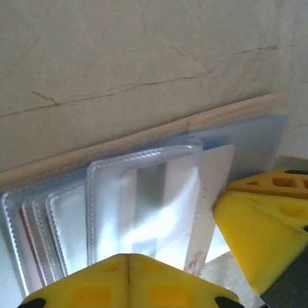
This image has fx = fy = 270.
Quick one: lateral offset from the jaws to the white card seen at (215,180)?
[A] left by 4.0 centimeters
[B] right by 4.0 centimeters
B
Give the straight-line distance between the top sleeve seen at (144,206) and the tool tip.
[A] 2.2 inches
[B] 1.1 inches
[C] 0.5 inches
B
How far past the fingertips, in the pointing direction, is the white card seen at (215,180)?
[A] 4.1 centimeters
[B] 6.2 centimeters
A
